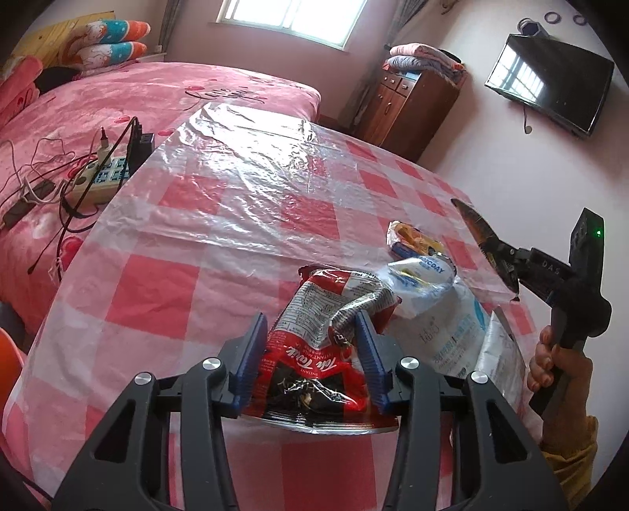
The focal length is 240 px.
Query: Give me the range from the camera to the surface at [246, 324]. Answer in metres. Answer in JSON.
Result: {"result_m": 0.143}
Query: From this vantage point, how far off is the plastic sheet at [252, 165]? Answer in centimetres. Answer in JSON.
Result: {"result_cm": 26.0}
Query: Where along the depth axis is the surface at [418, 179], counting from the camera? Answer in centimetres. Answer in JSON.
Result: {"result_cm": 43.0}
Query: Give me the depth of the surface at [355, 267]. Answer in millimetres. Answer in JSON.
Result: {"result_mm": 207}
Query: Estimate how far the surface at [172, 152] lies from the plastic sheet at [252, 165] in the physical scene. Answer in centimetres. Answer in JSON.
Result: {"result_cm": 10.0}
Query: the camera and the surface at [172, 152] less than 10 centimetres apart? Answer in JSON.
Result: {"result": false}
